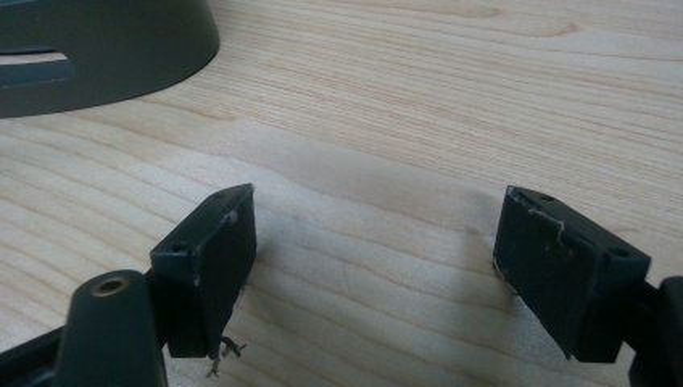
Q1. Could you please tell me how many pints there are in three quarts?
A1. There are six pints in three quarts.

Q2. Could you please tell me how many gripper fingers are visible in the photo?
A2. There are two gripper fingers visible.

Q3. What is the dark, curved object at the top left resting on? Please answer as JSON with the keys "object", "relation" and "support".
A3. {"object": "dark curved object", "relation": "on", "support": "light wood-grain surface"}

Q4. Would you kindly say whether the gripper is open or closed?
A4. The gripper is open.

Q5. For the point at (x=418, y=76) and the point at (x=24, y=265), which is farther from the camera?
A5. the point at (x=418, y=76)

